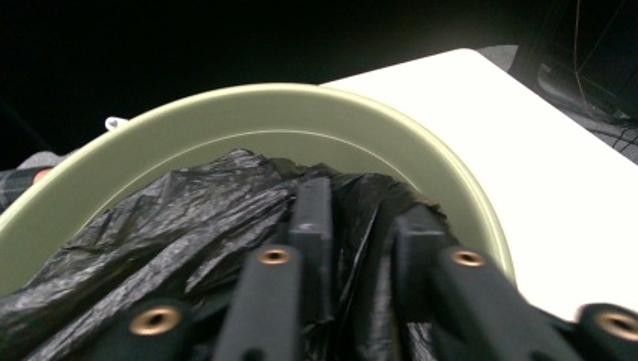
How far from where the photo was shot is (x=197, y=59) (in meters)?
1.012

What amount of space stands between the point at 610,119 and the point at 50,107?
1996 millimetres

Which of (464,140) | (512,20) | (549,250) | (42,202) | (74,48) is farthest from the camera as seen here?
(512,20)

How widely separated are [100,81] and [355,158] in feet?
3.553

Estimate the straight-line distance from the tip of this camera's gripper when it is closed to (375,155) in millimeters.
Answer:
91

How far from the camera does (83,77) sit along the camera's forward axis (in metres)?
0.970

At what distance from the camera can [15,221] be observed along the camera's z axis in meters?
0.148

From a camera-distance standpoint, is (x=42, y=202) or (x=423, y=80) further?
(x=423, y=80)

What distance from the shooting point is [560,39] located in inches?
49.71

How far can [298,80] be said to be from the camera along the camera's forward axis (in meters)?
1.154

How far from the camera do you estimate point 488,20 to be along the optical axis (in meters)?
1.243

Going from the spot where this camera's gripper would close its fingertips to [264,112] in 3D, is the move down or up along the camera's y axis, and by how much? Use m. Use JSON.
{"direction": "up", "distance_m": 0.052}

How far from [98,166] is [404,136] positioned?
6.61 inches

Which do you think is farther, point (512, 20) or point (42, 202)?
point (512, 20)

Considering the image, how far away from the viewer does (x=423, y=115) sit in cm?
45.9

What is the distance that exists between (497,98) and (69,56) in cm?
109.0

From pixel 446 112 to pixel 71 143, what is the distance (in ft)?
3.990

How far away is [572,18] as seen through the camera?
47.29 inches

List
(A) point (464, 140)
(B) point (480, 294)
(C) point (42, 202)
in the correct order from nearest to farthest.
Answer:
1. (B) point (480, 294)
2. (C) point (42, 202)
3. (A) point (464, 140)

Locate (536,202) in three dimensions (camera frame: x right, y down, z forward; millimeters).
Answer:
(236, 22, 350)

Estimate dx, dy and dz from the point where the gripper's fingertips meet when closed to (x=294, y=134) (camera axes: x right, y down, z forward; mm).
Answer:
(-24, -39, 101)

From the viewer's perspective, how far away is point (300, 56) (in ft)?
3.581

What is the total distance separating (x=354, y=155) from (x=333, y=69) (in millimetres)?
1033

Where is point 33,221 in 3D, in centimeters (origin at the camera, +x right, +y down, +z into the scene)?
(-13.5, 1.9, 15.4)

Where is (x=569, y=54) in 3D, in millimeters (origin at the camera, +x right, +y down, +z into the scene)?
(985, -496, 1266)

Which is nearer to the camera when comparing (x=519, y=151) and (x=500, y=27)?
(x=519, y=151)

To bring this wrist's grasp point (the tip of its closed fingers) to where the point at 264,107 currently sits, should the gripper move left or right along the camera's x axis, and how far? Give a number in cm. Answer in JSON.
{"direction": "left", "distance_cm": 4.3}
